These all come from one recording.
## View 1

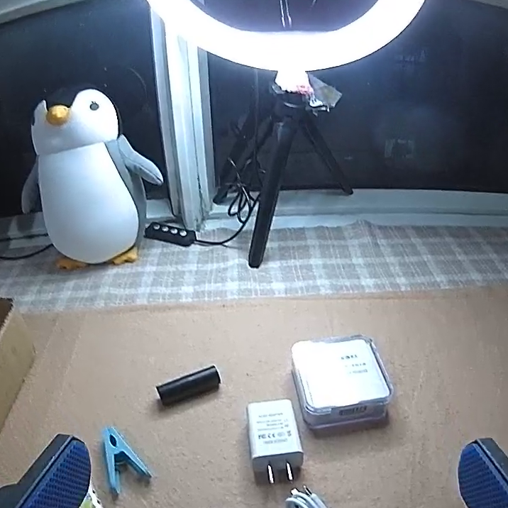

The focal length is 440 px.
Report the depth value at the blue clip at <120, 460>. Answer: I'd estimate 12 inches.
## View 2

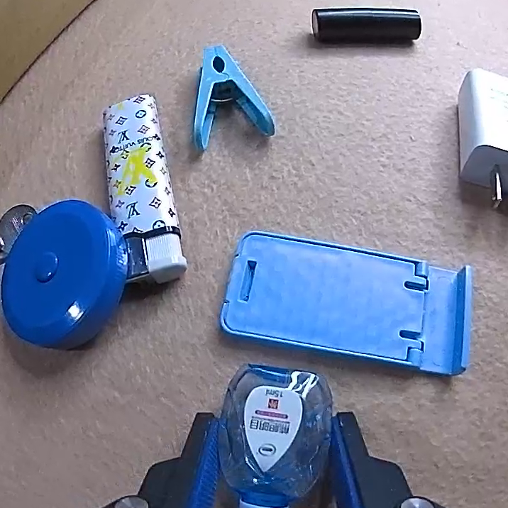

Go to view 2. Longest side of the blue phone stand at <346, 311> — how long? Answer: It's about 3 inches long.
